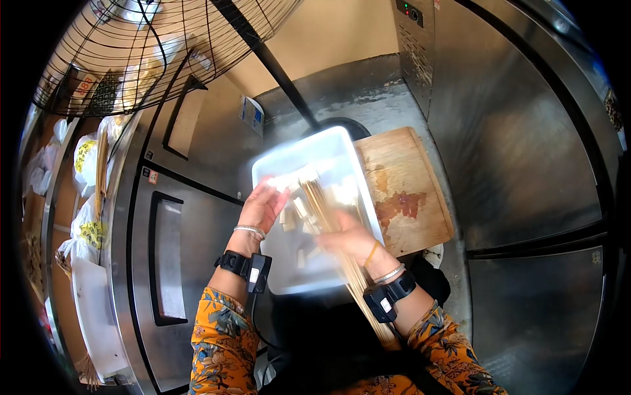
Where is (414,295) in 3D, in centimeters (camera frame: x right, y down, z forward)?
(15.1, 15.5, 28.8)

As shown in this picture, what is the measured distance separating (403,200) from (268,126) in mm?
1002

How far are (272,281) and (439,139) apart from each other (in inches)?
30.03

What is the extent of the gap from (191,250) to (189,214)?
9.7 centimetres

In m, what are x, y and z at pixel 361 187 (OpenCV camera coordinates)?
(0.081, -0.031, 0.428)

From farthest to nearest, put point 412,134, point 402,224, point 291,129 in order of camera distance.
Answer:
point 291,129
point 412,134
point 402,224

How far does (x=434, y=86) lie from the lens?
544 mm

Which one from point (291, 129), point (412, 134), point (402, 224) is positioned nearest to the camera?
point (402, 224)

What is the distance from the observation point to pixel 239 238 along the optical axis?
33.7cm

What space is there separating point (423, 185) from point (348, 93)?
823mm

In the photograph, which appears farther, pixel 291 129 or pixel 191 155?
pixel 291 129

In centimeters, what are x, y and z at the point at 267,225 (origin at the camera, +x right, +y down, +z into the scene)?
(-11.1, 4.7, 38.9)

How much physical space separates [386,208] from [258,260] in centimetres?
33.0

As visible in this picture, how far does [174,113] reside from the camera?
41.9 cm

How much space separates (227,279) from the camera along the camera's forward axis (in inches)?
11.76

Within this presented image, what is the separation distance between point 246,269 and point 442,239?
44.1 centimetres

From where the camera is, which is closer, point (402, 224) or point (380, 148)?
point (402, 224)

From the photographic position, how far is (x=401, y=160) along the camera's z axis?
51.3 centimetres

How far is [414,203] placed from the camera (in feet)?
1.56

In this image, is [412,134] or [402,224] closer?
[402,224]

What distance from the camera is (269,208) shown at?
0.42 meters

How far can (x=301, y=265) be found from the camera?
51.2 cm

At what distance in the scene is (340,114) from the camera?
3.520ft
